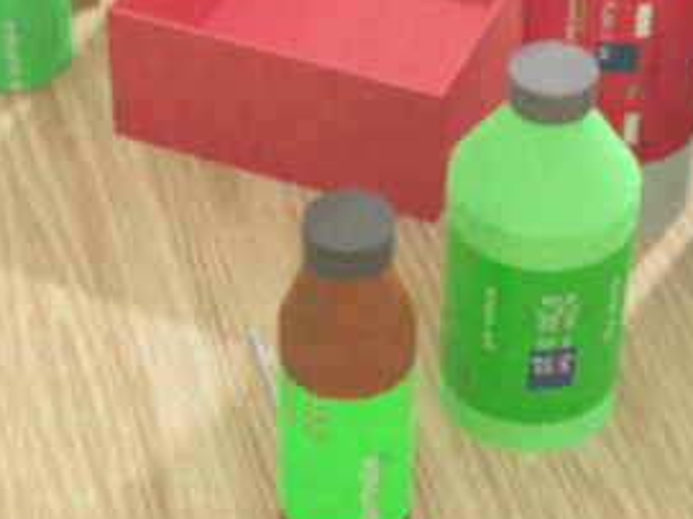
[INFO] measured depth of the bottle at [538, 259]: 0.77 m
[INFO] true distance the bottle at [538, 259] to pixel [359, 134]: 0.16 m
[INFO] pixel [164, 392] observed depth: 0.85 m
[INFO] distance from pixel [180, 75] to pixel [62, 149]: 0.07 m
[INFO] pixel [180, 75] distance from lens: 0.93 m
